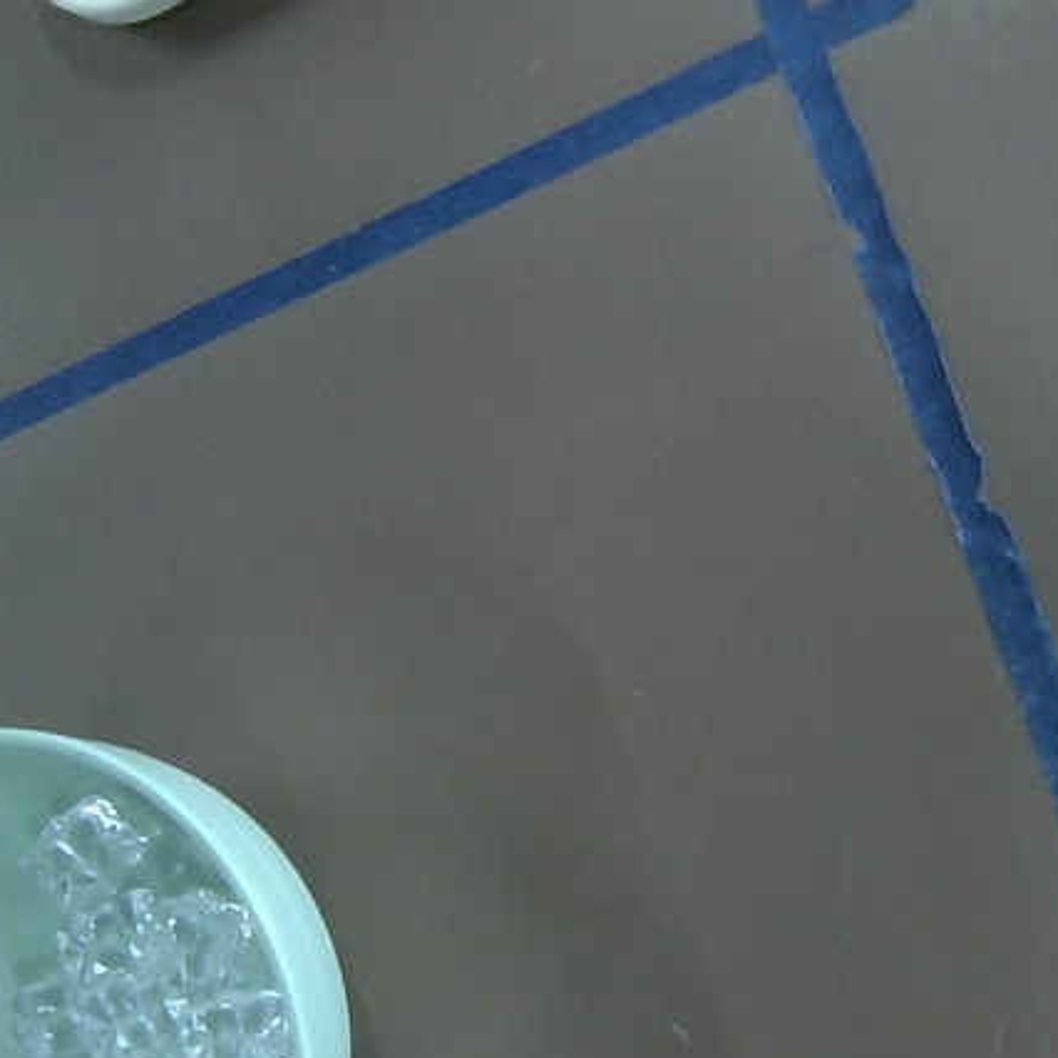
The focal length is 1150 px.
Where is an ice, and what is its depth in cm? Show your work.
Position in the image: (83, 855)
Endpoints: (47, 891), (121, 817)
Apparent size = √((121 − 47)² + (891 − 817)²) = 105 px
Actual size ≈ 2.5 cm
Depth = focal length × actual size ÷ apparent size = 1150 × 2.5 ÷ 105 = 27.4 cm
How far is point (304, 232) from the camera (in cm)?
27.7
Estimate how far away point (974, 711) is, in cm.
22.9
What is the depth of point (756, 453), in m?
0.243
